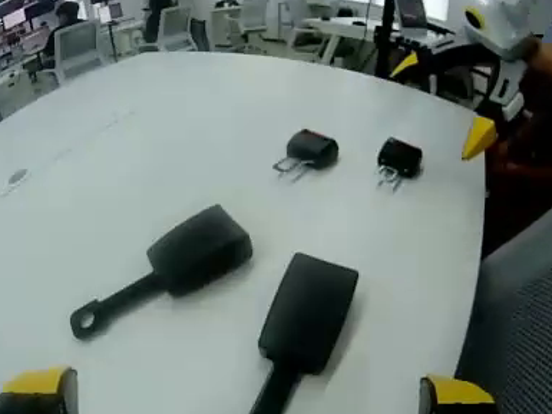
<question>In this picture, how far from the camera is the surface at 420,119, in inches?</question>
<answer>22.2 in</answer>
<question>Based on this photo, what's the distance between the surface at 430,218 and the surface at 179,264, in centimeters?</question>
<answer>26.7 cm</answer>
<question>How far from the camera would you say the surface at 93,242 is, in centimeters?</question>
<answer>25.7 cm</answer>
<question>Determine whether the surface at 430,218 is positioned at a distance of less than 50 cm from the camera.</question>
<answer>Yes</answer>
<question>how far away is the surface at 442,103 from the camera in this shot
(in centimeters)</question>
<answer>68.3 cm</answer>
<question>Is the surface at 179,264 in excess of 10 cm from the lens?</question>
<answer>Yes</answer>
